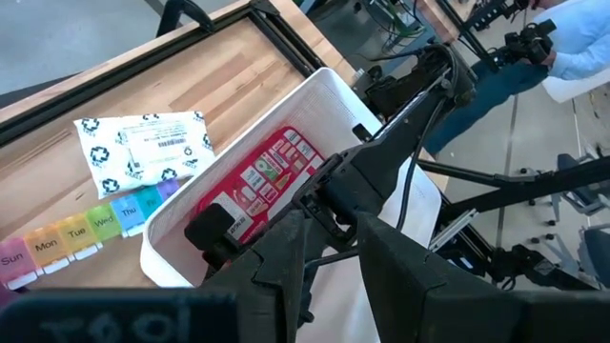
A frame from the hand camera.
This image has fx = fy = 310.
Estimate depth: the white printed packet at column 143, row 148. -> About 0.455 m.
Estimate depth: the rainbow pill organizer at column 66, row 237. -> About 0.386 m.
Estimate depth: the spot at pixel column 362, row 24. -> About 2.337 m.
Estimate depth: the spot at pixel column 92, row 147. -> About 0.417 m.
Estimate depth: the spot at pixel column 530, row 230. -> About 3.023 m.
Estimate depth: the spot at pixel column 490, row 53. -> About 1.557 m.
